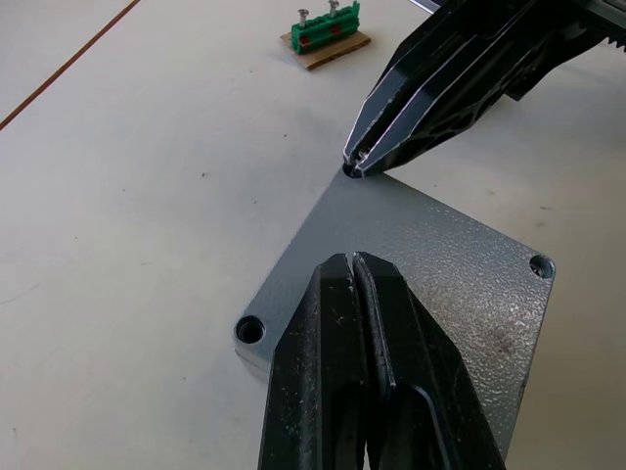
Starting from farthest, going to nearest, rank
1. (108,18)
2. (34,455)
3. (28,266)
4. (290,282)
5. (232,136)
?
(108,18), (232,136), (28,266), (34,455), (290,282)

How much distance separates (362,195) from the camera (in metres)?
0.120

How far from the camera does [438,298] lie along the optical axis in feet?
0.346

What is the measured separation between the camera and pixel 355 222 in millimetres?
116

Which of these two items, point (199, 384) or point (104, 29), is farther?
point (104, 29)

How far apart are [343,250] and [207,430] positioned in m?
0.086

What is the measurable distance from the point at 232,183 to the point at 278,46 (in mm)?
104

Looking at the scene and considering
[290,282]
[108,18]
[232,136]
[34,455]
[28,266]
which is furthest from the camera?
[108,18]

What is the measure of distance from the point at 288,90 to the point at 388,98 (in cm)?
11.1

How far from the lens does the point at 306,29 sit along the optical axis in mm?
219

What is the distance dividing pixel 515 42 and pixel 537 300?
0.248ft

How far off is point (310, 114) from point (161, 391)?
0.154 m

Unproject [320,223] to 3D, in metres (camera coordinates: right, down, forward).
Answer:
(0.002, -0.003, 0.116)

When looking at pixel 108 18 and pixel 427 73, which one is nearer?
pixel 427 73

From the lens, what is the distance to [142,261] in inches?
6.46

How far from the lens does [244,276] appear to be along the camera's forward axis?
166mm

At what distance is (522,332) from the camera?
0.335 feet

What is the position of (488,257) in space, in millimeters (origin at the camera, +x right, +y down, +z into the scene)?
(52, 7, 112)

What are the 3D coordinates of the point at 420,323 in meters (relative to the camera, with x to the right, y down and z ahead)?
(0.019, 0.016, 0.068)

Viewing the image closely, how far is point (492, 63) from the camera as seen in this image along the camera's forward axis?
0.112 metres

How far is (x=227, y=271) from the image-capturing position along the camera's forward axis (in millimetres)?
166

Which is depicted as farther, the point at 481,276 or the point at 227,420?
the point at 227,420

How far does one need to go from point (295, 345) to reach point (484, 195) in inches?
6.51
